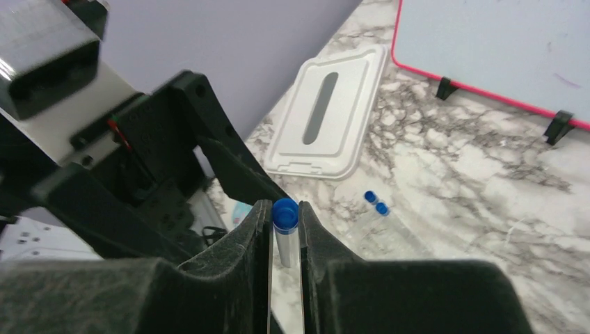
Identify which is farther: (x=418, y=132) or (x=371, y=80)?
(x=371, y=80)

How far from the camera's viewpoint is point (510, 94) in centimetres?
37.1

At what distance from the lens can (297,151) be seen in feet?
1.91

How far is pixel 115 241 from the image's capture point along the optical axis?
147 mm

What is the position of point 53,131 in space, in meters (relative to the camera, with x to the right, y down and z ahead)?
(-0.125, -0.019, 0.153)

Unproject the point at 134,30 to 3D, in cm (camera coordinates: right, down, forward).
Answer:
(-30.2, -25.8, 55.6)

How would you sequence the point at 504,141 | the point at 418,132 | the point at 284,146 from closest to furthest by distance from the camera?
1. the point at 504,141
2. the point at 418,132
3. the point at 284,146

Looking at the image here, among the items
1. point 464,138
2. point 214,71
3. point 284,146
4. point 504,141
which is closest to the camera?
point 504,141

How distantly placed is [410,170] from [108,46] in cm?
57.1

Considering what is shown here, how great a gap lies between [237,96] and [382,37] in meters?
0.34

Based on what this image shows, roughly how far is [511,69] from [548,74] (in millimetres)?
39

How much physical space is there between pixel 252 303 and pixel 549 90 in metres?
0.41

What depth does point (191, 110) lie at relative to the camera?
0.608ft

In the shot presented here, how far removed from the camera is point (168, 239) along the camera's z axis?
0.16 meters

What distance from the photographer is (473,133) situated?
412mm

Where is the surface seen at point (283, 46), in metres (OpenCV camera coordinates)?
(-0.032, -0.291, 0.720)

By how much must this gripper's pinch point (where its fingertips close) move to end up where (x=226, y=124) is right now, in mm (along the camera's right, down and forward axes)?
(-41, -48, 51)

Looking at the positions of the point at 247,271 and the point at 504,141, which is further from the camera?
the point at 504,141

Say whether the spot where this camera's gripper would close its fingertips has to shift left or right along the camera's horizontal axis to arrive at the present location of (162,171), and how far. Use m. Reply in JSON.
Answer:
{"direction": "left", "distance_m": 0.080}

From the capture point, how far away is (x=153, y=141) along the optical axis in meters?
0.18

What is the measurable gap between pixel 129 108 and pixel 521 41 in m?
0.41

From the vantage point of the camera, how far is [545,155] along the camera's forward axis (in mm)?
349

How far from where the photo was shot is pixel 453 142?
16.63 inches

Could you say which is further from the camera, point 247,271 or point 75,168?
point 75,168

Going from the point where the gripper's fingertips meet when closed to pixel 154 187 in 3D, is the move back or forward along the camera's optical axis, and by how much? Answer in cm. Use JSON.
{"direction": "forward", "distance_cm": 4.0}

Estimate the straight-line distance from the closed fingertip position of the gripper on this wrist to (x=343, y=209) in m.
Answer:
0.34

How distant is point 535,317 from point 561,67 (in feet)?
0.86
